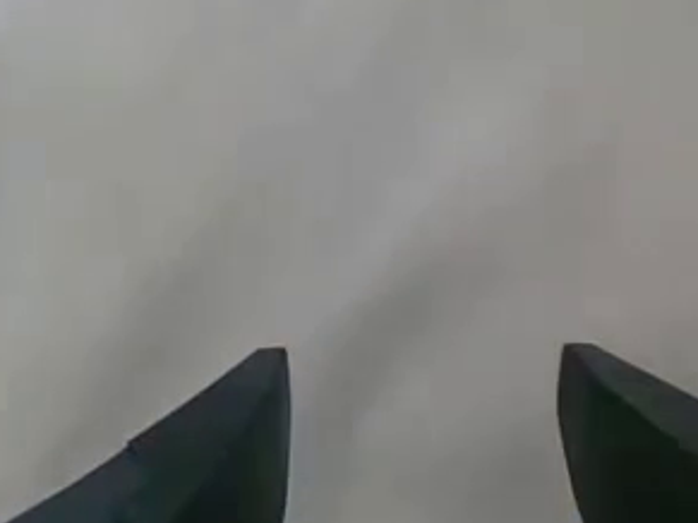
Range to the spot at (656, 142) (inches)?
I'd say 10 in.
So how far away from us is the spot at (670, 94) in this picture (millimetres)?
Maybe 249 mm.
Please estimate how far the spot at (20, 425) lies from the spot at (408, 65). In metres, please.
roughly 0.17 m
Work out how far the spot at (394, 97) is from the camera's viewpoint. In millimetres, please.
The spot at (394, 97) sits about 254 mm away.
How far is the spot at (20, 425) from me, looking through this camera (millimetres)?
It's roughly 251 mm from the lens.
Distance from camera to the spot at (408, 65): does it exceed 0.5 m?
no
